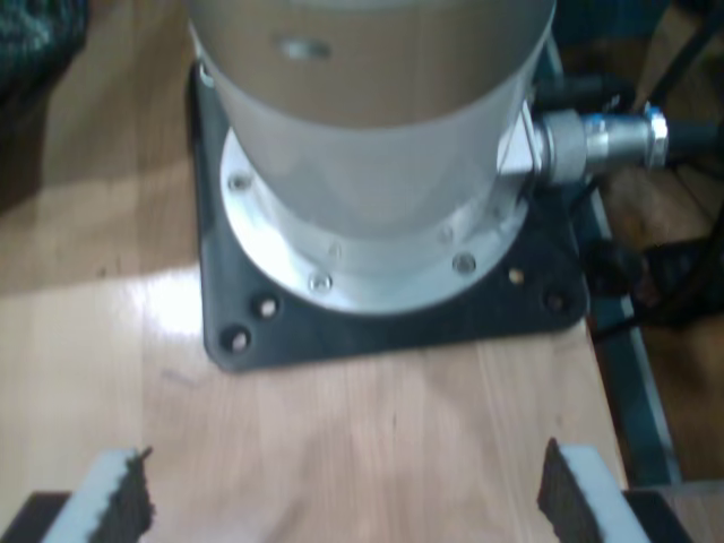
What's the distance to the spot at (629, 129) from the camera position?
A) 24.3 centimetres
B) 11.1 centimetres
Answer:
A
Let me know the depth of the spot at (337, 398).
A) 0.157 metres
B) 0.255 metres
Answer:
B
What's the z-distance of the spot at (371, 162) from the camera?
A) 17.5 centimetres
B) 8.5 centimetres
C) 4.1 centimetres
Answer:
A
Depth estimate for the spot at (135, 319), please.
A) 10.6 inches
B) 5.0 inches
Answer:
A
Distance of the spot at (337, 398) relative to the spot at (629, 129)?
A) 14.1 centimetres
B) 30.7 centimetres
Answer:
A
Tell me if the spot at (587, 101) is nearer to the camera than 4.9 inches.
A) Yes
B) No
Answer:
B
